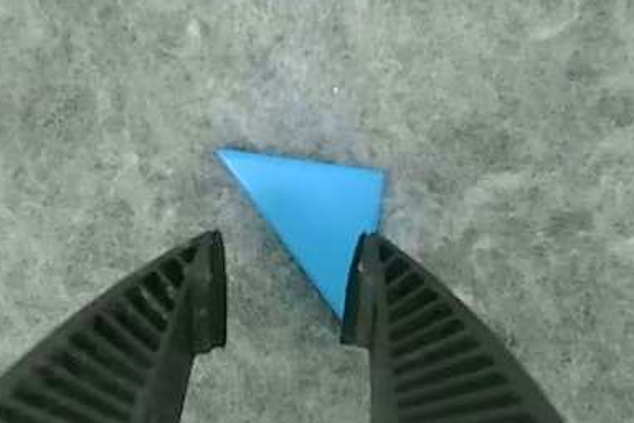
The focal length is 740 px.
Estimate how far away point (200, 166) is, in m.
0.155
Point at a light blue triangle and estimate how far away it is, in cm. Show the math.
Location: (309, 204)
Endpoints: (279, 235), (368, 169)
Apparent size = sqrt((368 - 279)^2 + (235 - 169)^2) = 111 px
Actual size: about 2.2 cm
Depth = focal length * actual size / apparent size = 740 * 2.2 / 111 = 14.7 cm
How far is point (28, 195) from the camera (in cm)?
14.9
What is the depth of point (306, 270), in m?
0.150
